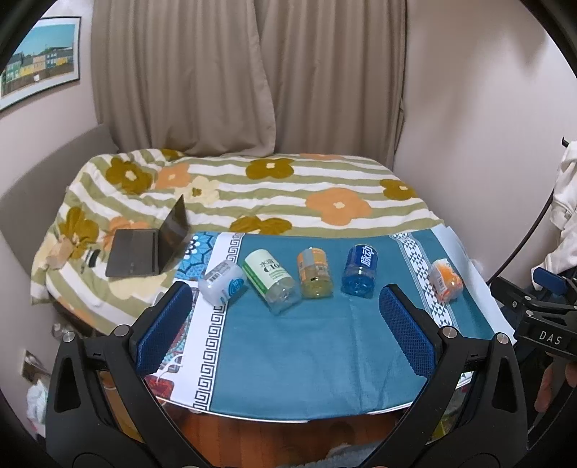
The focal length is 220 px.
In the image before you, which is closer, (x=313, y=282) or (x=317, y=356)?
(x=317, y=356)

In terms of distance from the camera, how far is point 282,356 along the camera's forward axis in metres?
0.309

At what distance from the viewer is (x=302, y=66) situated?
3.765 ft

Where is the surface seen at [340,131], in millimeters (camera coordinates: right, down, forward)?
(380, -640, 1459)

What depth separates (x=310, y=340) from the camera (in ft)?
1.088

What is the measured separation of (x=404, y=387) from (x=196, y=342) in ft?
1.167

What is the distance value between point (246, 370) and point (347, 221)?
71.4 centimetres

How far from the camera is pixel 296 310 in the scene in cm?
37.9

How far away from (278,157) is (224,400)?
123.8 cm

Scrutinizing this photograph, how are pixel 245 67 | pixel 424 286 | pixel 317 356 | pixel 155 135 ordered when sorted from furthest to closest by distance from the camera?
pixel 155 135 → pixel 245 67 → pixel 424 286 → pixel 317 356

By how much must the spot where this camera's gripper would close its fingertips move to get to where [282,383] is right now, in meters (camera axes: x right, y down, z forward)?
(-0.006, 0.211, 0.140)

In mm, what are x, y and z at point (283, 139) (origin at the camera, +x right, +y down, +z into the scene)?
(-18, -566, 1475)

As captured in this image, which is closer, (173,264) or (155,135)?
(173,264)

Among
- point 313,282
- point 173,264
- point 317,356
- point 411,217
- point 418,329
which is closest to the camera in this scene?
point 418,329

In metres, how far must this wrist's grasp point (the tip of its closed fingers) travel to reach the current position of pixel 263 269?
0.256

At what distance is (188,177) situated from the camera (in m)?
1.140

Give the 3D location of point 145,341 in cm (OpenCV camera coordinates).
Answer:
(-5.2, 4.4, 6.1)

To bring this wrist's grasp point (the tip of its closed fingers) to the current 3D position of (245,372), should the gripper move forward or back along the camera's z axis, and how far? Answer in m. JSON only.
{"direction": "forward", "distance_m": 0.151}

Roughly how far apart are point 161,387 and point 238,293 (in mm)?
236

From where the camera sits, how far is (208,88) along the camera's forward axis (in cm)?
115.5

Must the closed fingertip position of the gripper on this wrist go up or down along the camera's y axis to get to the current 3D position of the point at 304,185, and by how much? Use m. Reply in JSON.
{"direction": "up", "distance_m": 0.213}

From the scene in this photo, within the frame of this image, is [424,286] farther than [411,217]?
No

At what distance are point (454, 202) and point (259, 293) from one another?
1.066 metres

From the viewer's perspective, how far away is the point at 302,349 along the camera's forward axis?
319 mm

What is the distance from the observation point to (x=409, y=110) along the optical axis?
1.194 m

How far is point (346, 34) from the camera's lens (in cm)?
101.5

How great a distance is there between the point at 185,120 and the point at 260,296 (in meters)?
1.405
